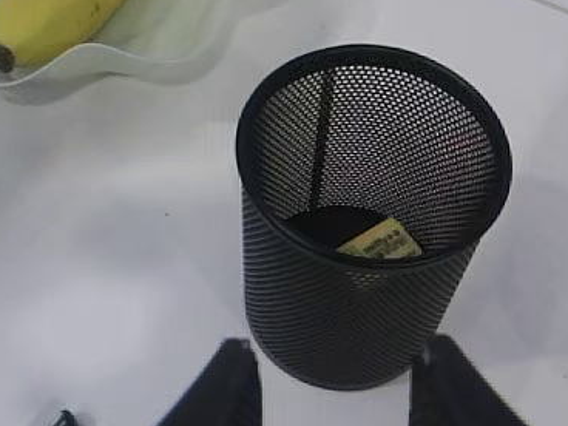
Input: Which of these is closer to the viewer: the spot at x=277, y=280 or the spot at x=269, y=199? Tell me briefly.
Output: Going with the spot at x=277, y=280.
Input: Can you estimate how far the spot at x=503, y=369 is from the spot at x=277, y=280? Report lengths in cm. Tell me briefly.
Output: 11.5 centimeters or so.
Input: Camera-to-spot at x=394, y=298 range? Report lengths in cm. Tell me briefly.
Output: About 22.1 centimeters from the camera.
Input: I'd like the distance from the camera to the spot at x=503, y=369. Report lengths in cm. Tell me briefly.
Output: About 29.5 centimeters.
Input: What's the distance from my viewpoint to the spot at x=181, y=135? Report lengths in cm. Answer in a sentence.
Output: The camera is 35.3 centimeters from the spot at x=181, y=135.
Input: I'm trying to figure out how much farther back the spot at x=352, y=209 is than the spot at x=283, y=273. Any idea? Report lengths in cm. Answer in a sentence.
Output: It's 9.4 centimeters farther away.
